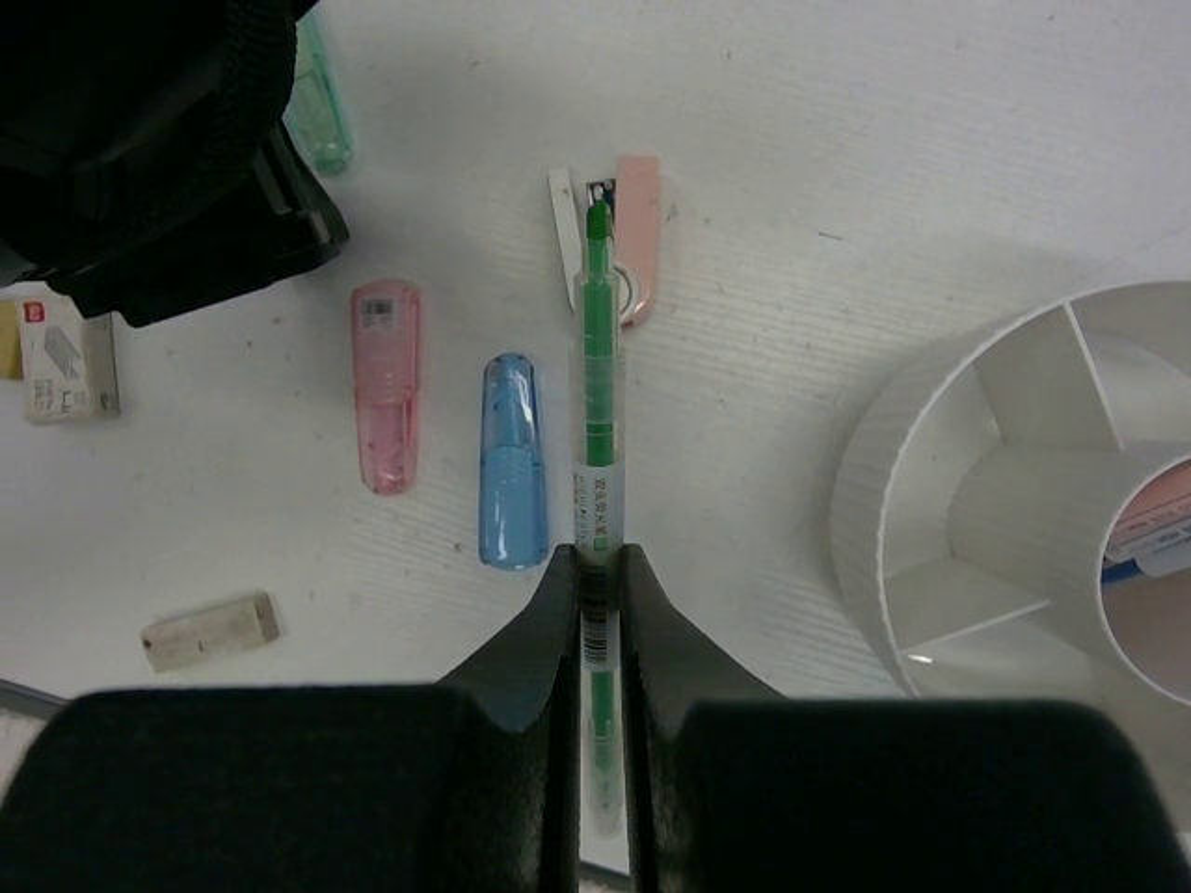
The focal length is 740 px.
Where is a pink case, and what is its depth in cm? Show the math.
Pixel: (386, 307)
Edge pixels: (385, 281), (385, 493)
Apparent size = 493 − 281 = 212 px
True size ≈ 8.5 cm
Distance from the camera = focal length × true size ÷ apparent size = 740 × 8.5 ÷ 212 = 29.7 cm
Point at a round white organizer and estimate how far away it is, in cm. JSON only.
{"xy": [994, 466], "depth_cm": 24.4}
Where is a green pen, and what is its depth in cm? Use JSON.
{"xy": [598, 376], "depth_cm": 12.8}
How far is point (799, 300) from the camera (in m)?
0.288
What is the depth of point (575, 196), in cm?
29.1
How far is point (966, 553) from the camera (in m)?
0.248
